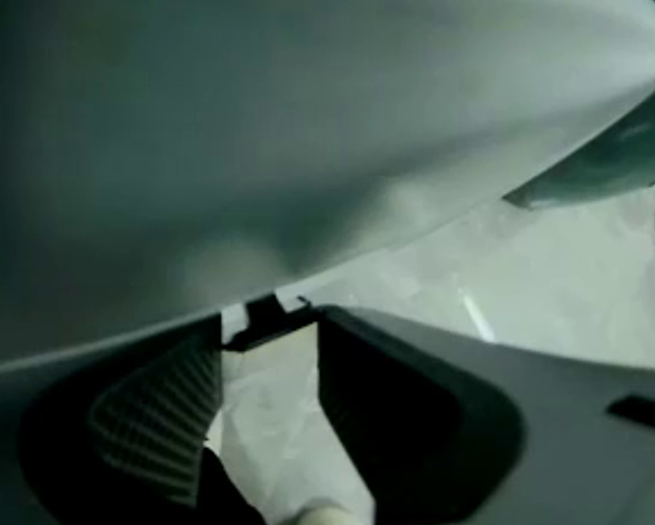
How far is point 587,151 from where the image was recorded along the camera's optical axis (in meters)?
0.629

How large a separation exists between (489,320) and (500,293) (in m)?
0.082

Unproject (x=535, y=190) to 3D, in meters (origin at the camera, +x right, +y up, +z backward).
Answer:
(0.580, 0.165, -0.896)

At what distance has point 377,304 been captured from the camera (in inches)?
28.08

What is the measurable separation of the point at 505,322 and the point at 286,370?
0.521 m

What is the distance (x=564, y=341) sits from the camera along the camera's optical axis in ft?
2.841

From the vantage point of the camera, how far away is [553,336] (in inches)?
33.78

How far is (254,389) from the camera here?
0.589 m

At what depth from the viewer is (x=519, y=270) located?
2.900 ft

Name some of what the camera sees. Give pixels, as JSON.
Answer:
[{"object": "broad white panel", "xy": [117, 10]}]

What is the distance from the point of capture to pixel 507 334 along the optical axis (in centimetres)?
80.8

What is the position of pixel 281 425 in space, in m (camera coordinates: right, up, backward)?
(-0.069, -0.274, -0.587)

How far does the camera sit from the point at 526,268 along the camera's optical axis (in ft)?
2.938

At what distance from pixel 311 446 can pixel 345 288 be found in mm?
287
